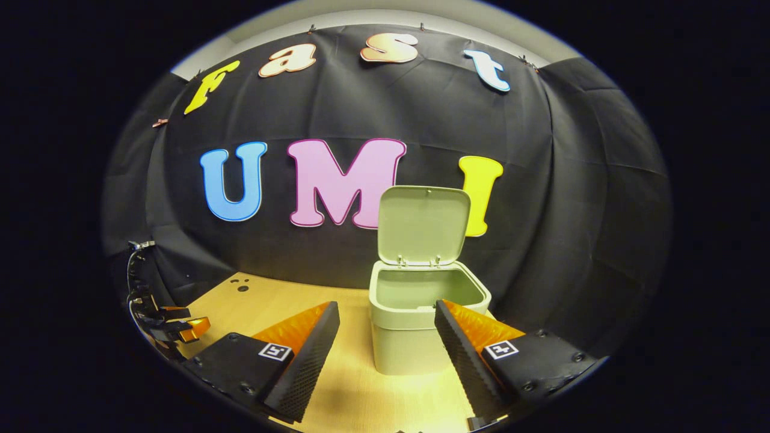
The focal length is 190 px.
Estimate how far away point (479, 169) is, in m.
0.533
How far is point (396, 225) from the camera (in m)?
0.396
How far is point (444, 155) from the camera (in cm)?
52.3
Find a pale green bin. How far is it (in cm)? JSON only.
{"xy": [418, 275], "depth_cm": 44.3}
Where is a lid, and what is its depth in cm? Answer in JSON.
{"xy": [423, 211], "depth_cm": 38.4}
